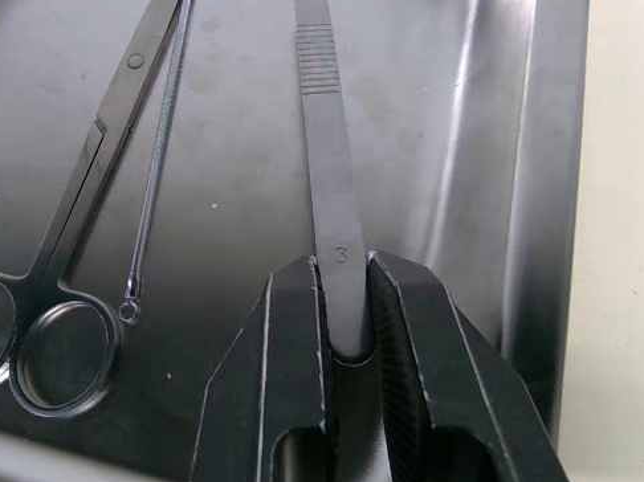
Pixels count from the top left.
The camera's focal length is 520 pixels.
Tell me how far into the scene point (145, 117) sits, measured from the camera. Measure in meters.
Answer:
Roughly 0.129m.
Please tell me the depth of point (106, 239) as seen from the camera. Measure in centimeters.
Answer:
Roughly 11.6cm.
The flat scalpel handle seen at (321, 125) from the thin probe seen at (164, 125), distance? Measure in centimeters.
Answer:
Roughly 4.0cm.
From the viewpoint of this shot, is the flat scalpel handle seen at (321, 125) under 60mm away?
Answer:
No.
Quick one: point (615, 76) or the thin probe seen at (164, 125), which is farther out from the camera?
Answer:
Point (615, 76).
